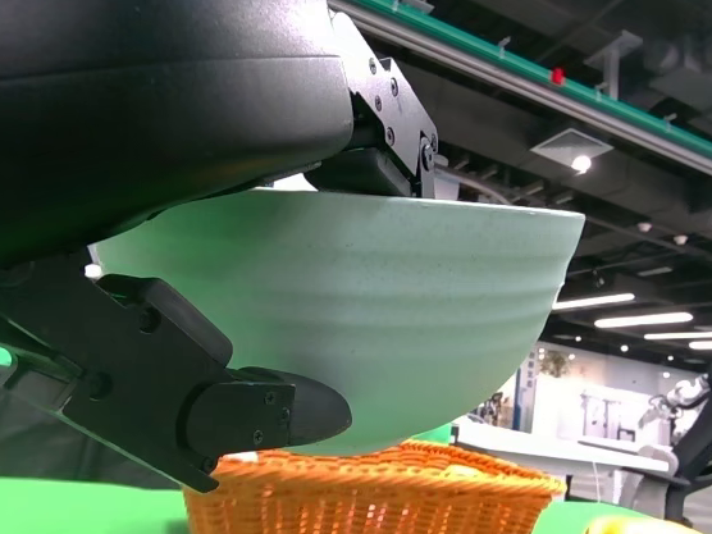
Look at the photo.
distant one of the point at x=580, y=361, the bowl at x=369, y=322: the point at x=580, y=361
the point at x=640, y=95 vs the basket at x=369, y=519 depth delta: 3559 mm
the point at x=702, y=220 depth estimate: 5284 mm
